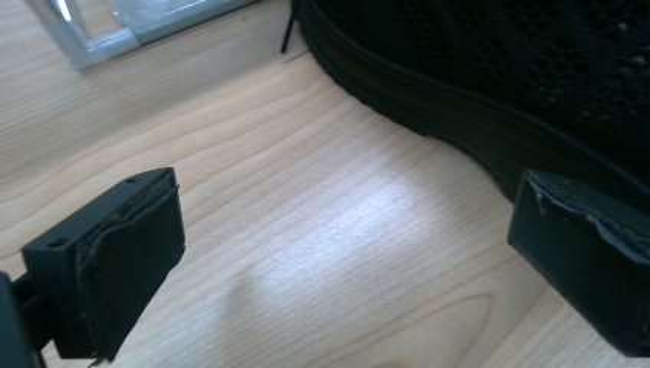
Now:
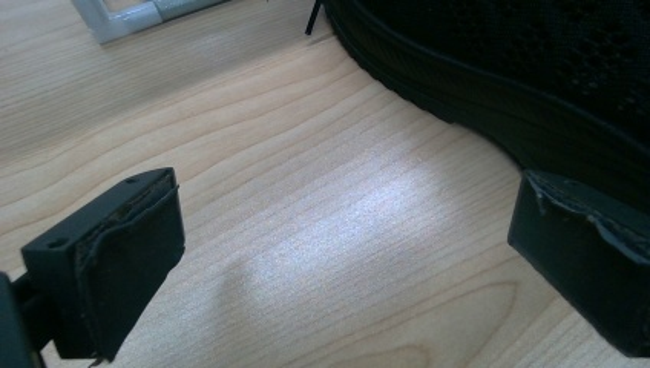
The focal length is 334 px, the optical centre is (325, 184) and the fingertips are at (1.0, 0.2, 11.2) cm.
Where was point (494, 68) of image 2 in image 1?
[460, 83]
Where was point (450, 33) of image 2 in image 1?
[416, 50]
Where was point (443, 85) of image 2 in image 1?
[414, 99]
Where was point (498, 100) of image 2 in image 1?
[467, 114]
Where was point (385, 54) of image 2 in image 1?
[357, 71]
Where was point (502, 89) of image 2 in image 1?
[469, 104]
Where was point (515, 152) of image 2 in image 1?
[488, 163]
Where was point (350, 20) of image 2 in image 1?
[322, 38]
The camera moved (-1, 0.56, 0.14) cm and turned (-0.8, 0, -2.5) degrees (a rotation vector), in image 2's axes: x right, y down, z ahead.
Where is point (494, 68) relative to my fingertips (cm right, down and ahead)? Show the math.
In image 1: (460, 83)
Lens distortion: small
Without the rotation = (460, 83) rotated by (0.8, 0, 2.5) degrees = (465, 84)
Parallax in x = 465 − 494 = -29 px
Pixels from centre = 465 − 325 = 140 px
Depth = (focal length × move right − pixels from centre × move ahead) ÷ parallax = (334 × (-1) − 140 × 0.14) ÷ (-29) = (-334 − 19.6) ÷ (-29) = -353.6 ÷ (-29) = 12.2 cm
Right of the camera = (x − centre x) × depth ÷ focal length = (494 − 325) × 12.2 ÷ 334 = 6.2 cm
Down from the camera = (y − centre y) × depth ÷ focal length = (68 − 184) × 12.2 ÷ 334 = -4.2 cm
Offset = (right, down, depth) − fingertips = (6.2, -4.2, 12.2) − (1.0, 0.2, 11.2) = (5.2, -4.4, 1.0) cm
Between the fingers? no
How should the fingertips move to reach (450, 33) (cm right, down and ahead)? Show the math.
In image 1: (416, 50)
Lens distortion: small
Without the rotation = (416, 50) rotated by (0.8, 0, 2.5) degrees = (422, 49)
Parallax in x = 422 − 450 = -28 px
Pixels from centre = 422 − 325 = 97 px
Depth = (focal length × move right − pixels from centre × move ahead) ÷ parallax = (334 × (-1) − 97 × 0.14) ÷ (-28) = (-334 − 13.58) ÷ (-28) = -347.58 ÷ (-28) = 12.4 cm
Right of the camera = (x − centre x) × depth ÷ focal length = (450 − 325) × 12.4 ÷ 334 = 4.6 cm
Down from the camera = (y − centre y) × depth ÷ focal length = (33 − 184) × 12.4 ÷ 334 = -5.6 cm
Offset = (right, down, depth) − fingertips = (4.6, -5.6, 12.4) − (1.0, 0.2, 11.2) = (3.6, -5.8, 1.2) cm
Between the fingers? no
